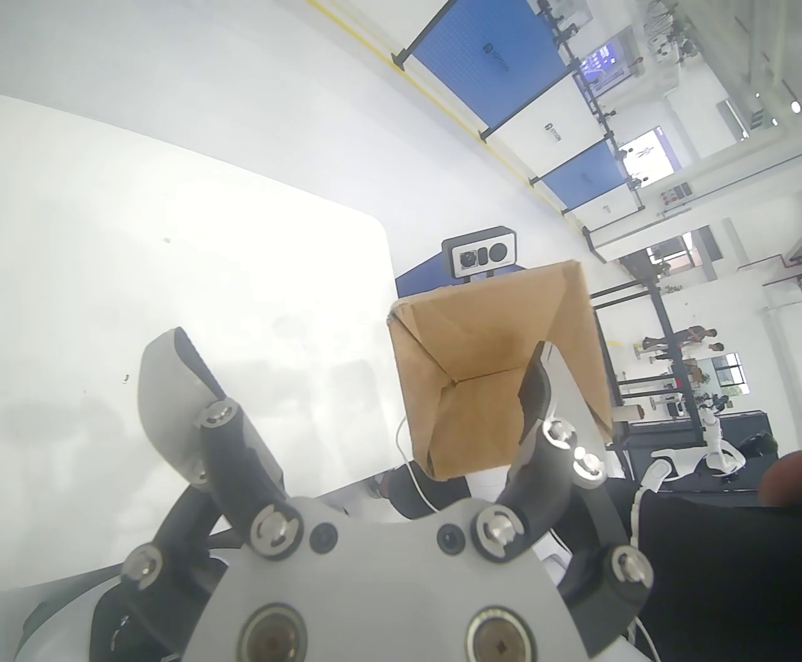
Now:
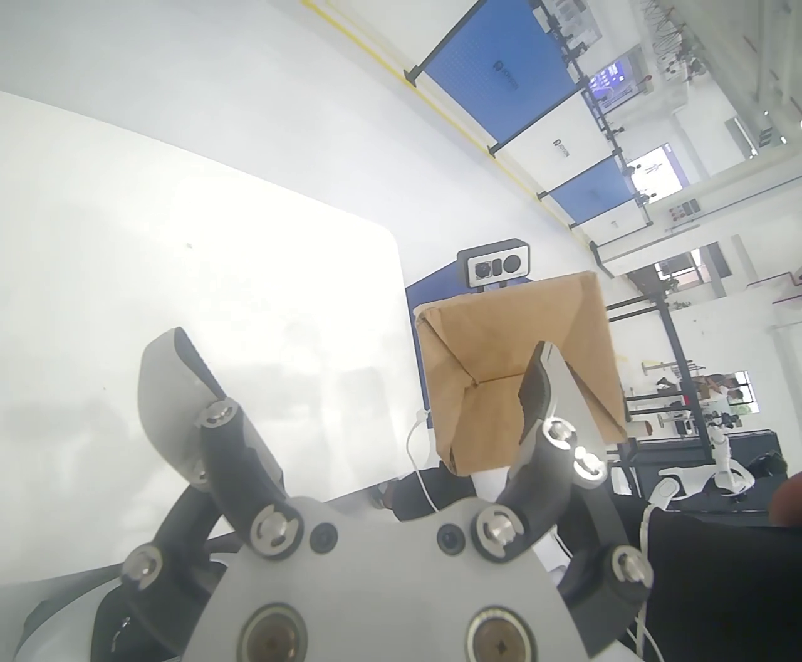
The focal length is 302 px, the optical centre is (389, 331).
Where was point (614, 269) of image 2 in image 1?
[607, 254]
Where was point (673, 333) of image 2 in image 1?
[665, 316]
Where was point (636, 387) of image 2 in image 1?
[629, 371]
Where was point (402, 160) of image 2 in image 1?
[392, 147]
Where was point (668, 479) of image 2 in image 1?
[661, 460]
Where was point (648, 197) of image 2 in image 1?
[640, 181]
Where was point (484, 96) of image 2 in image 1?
[474, 80]
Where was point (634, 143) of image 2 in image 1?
[626, 126]
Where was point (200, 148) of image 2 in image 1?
[182, 139]
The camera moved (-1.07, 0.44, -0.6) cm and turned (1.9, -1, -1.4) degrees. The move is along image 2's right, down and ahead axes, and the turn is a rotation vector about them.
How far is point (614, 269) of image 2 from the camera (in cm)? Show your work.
In image 1: (607, 254)
Lens distortion: too large to triangulate
Depth ~ 582.0 cm
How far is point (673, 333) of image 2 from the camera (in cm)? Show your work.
In image 1: (665, 316)
Lens distortion: too large to triangulate
Depth ~ 139.2 cm
